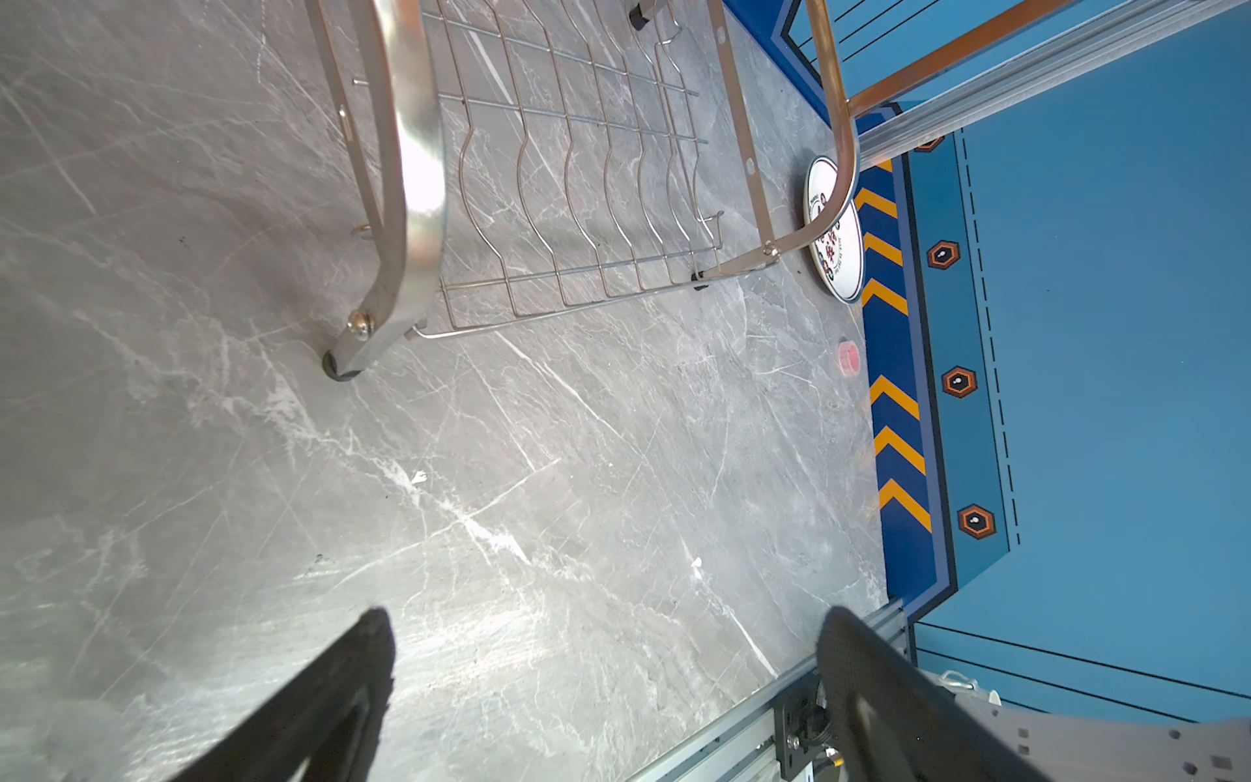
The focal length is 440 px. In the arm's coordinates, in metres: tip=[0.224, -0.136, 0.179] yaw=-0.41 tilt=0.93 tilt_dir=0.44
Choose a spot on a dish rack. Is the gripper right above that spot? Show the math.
Dish rack: pixel (536, 259)
Spot straight below the gripper: (377, 543)
Gap right in the image ~ 0.084 m
Gap up in the image ~ 0.165 m
Image right, in the arm's axes = (cos(yaw), sin(yaw)) = (cos(-0.41), sin(-0.41)) = (0.917, -0.399)
Image up, in the arm's axes = (-sin(yaw), cos(yaw)) = (0.399, 0.917)
Move = gap right * image right + gap up * image up = 0.084 * (0.917, -0.399) + 0.165 * (0.399, 0.917) = (0.143, 0.118) m
Goal = tip + move = (0.224, -0.136) + (0.143, 0.118) = (0.367, -0.018) m
Length of the move = sqrt(0.143**2 + 0.118**2) = 0.185 m
Lined up (within 0.02 m)? 0.185 >= 0.02, so no
